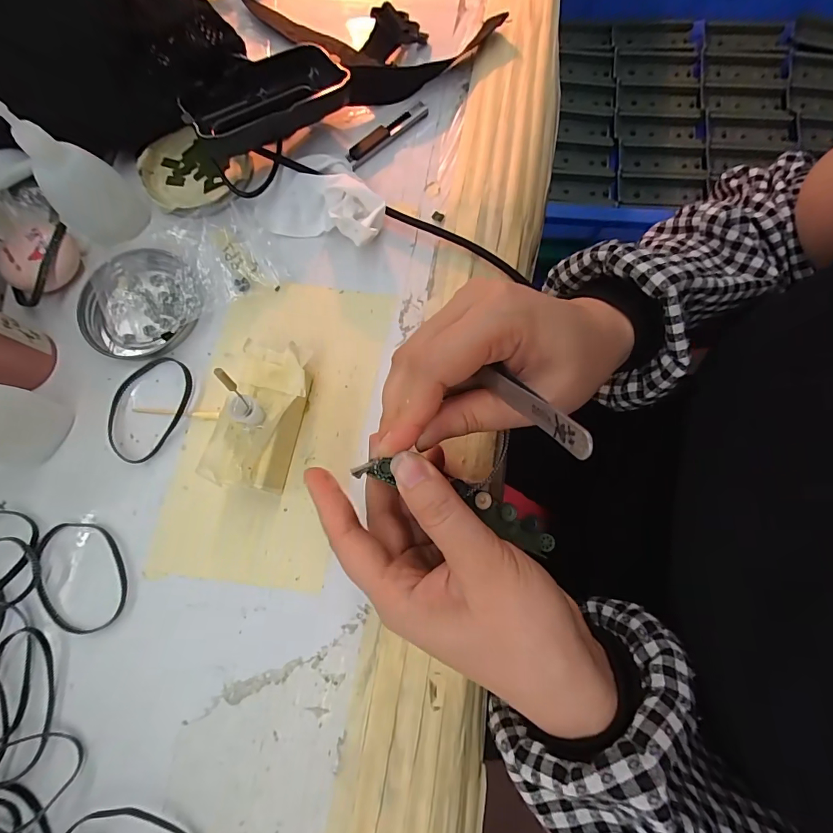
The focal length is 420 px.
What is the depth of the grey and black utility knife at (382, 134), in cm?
31.1
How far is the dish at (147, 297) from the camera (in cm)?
28.3
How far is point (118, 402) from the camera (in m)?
0.27
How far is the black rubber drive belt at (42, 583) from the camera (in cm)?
24.9
